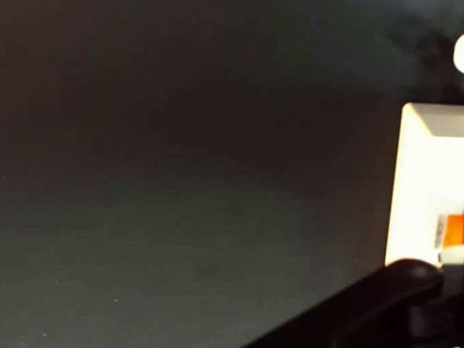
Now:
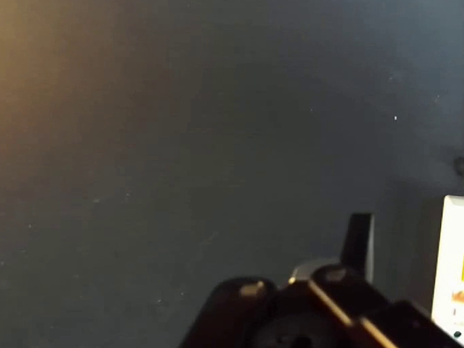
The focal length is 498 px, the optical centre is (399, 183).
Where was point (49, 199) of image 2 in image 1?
out of view
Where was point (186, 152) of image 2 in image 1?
out of view
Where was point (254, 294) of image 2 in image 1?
on the gripper
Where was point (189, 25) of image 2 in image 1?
out of view
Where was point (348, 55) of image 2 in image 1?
out of view
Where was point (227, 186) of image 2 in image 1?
out of view
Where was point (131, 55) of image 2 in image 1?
out of view
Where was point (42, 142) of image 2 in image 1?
out of view
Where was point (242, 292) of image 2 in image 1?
on the gripper
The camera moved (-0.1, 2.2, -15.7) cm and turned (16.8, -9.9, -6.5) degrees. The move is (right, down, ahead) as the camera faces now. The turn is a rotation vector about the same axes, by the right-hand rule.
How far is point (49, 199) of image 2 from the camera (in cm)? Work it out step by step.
Same point in image 1: out of view, so can't triangulate
Depth by eye ≈ 35.5 cm
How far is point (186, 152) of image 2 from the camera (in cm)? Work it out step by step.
Same point in image 1: out of view, so can't triangulate
Depth by eye ≈ 34.6 cm
